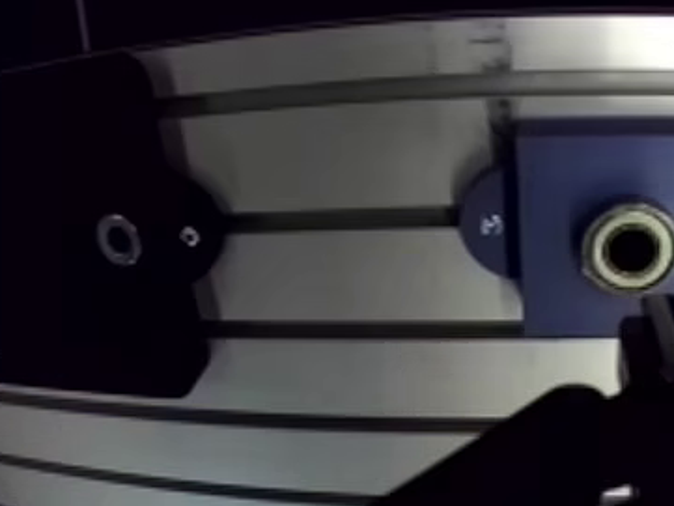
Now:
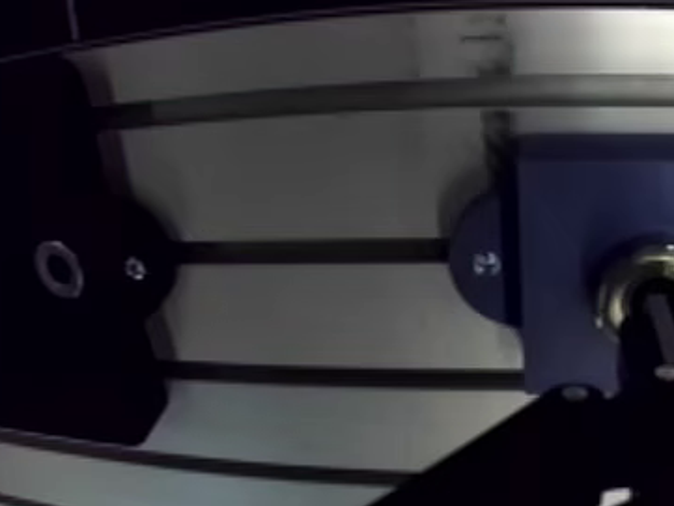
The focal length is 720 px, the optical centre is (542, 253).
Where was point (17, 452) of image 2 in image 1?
[61, 418]
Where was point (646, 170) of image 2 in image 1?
[620, 144]
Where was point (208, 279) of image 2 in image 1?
[251, 246]
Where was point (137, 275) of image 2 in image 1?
[191, 242]
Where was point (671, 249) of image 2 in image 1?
[642, 207]
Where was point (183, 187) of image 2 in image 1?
[233, 167]
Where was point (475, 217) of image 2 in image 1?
[481, 188]
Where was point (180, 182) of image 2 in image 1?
[230, 162]
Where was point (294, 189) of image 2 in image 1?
[329, 167]
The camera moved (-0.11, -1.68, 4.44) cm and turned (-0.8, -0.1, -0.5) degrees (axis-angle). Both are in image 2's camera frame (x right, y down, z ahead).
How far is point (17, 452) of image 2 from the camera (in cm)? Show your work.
Same point in image 1: (61, 418)
Lens distortion: too large to triangulate
Depth by eye ≈ 27.7 cm
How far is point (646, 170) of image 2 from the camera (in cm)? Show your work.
Same point in image 1: (620, 144)
Lens distortion: small
With the camera's turn undone = (620, 144) rotated by (0.8, 0.1, 0.5) degrees = (622, 134)
Disparity in y = 134 - 170 = -36 px
Pixels from centre = 134 - 253 = -119 px
Depth = (focal length · move down - pixels from centre · move ahead) / disparity = (720 · (-1.68) - (-119) · 4.44) / (-36) = (-1209.6 - (-528.36)) / (-36) = -681.24 / (-36) = 18.9 cm
